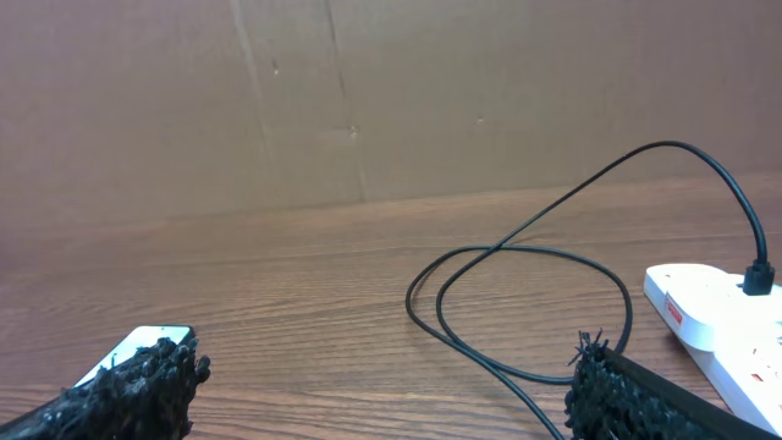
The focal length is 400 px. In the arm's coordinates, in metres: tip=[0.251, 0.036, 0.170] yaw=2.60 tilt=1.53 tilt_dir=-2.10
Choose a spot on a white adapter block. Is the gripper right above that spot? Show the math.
White adapter block: pixel (723, 322)
Going straight down, the gripper lands: below the image
Offset right in the image ≈ 0.201 m
Offset up in the image ≈ 0.131 m
Image right, in the arm's axes = (cos(yaw), sin(yaw)) = (cos(2.60), sin(2.60)) = (-0.857, 0.516)
Image up, in the arm's axes = (-sin(yaw), cos(yaw)) = (-0.516, -0.857)
Move = offset right × image right + offset up × image up = 0.201 × (-0.857, 0.516) + 0.131 × (-0.516, -0.857) = (-0.240, -0.009) m
New position = tip + move = (0.251, 0.036) + (-0.240, -0.009) = (0.011, 0.027) m
Length of the move = √((-0.240)² + (-0.009)²) = 0.240 m
Lined up (within 0.02 m)? 0.240 ≥ 0.02, so no
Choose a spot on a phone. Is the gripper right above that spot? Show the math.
Phone: pixel (142, 337)
Going straight down, the gripper lands: below the image
Offset right in the image ≈ -0.287 m
Offset up in the image ≈ 0.236 m
Image right, in the arm's axes = (cos(yaw), sin(yaw)) = (cos(2.60), sin(2.60)) = (-0.857, 0.516)
Image up, in the arm's axes = (-sin(yaw), cos(yaw)) = (-0.516, -0.857)
Move = offset right × image right + offset up × image up = -0.287 × (-0.857, 0.516) + 0.236 × (-0.516, -0.857) = (0.124, -0.350) m
New position = tip + move = (0.251, 0.036) + (0.124, -0.350) = (0.375, -0.314) m
Length of the move = √(0.124² + (-0.350)²) = 0.371 m
Lined up (within 0.02 m)? 0.371 ≥ 0.02, so no
